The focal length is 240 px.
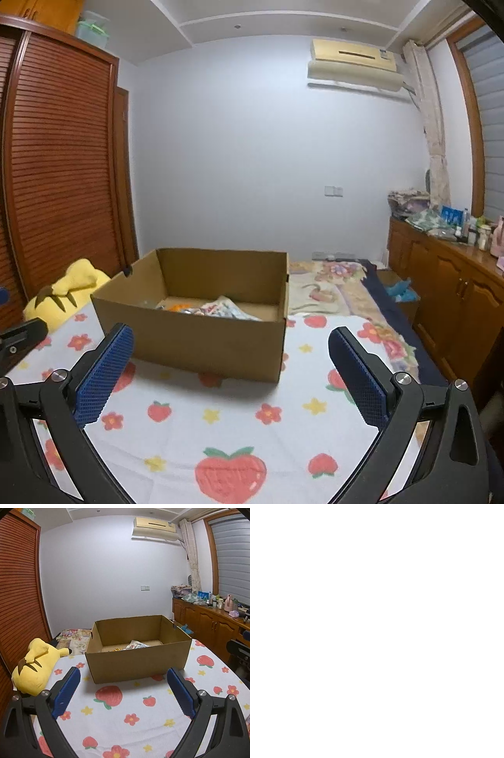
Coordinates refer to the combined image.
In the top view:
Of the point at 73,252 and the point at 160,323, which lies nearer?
the point at 160,323

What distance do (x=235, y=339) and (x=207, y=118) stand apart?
208.9 centimetres

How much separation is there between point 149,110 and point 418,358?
2665mm

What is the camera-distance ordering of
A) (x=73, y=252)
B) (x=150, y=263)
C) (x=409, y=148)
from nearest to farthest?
(x=150, y=263) < (x=73, y=252) < (x=409, y=148)

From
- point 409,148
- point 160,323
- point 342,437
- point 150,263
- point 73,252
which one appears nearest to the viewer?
point 342,437

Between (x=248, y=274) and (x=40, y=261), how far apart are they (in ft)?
2.807

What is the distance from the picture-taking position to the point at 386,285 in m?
1.633

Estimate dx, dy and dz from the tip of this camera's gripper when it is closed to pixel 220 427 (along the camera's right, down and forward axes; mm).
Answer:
(-24, 180, 110)

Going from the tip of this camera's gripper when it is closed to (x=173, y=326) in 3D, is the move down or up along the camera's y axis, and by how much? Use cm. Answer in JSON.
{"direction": "down", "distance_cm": 6.1}

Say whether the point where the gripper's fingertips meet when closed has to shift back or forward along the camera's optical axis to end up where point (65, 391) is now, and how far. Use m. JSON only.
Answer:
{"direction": "back", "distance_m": 0.078}

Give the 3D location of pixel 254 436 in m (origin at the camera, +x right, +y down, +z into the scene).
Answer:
(0.008, 0.223, 0.225)

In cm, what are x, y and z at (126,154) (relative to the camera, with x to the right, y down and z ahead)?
(-118.9, -94.6, 192.4)

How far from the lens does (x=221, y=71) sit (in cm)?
171.4

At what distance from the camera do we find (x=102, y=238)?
3.591 ft

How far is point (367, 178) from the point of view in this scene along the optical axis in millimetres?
1895

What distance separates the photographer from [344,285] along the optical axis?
1.202 metres

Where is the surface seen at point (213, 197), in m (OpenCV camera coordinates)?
(-0.345, -0.491, 2.107)

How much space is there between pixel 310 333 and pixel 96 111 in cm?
138.0

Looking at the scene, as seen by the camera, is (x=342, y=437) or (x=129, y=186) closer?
(x=342, y=437)

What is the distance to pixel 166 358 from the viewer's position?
0.326 m

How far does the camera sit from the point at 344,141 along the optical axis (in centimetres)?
182.6

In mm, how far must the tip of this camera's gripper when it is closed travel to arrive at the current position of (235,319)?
151

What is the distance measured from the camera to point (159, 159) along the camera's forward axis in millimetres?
2030

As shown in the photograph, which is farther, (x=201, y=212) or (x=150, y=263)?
(x=201, y=212)

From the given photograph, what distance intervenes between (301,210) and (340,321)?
171.7 cm

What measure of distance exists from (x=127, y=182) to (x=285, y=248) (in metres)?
1.645

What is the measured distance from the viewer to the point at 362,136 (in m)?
1.783
